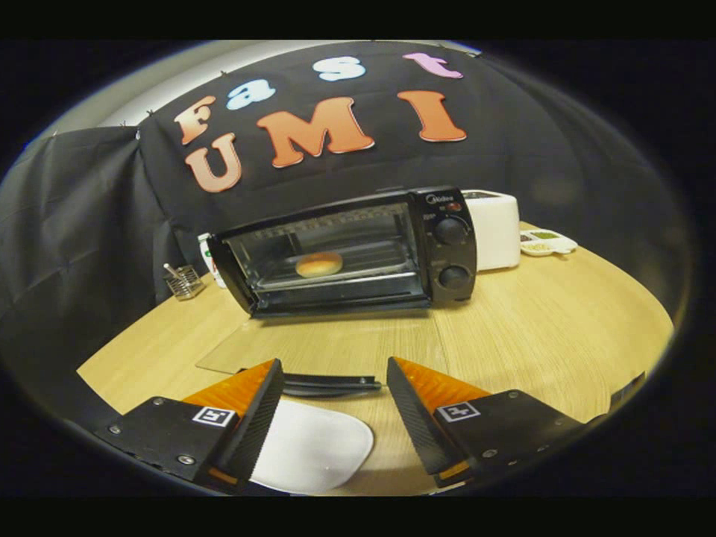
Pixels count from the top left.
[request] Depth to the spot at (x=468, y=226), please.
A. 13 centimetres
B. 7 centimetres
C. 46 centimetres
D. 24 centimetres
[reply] D.
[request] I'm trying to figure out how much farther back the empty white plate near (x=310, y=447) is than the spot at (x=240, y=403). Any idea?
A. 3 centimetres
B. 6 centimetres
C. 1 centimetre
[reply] B.
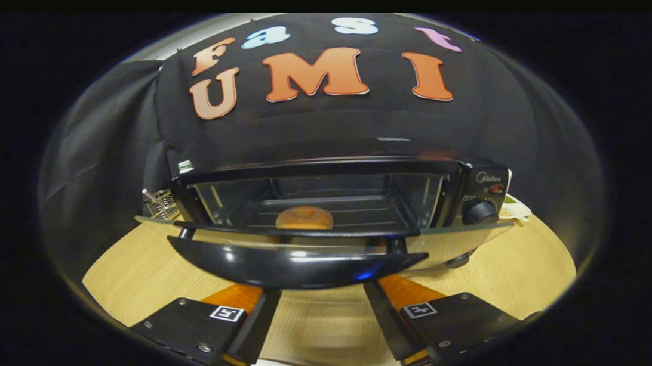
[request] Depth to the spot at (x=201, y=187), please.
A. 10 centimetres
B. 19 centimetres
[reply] B.
